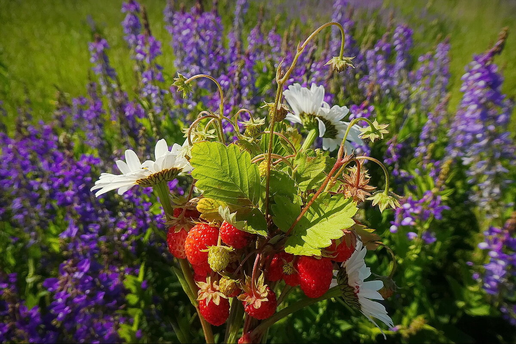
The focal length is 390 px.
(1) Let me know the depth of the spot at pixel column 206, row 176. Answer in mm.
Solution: Somewhere near 157 mm.
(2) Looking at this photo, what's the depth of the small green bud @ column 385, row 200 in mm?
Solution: Around 153 mm.
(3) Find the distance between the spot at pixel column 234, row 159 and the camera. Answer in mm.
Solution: Estimated at 156 mm.
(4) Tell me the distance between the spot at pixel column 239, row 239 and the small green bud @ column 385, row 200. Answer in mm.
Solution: ~60 mm
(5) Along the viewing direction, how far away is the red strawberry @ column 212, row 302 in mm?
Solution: 170 mm, roughly.
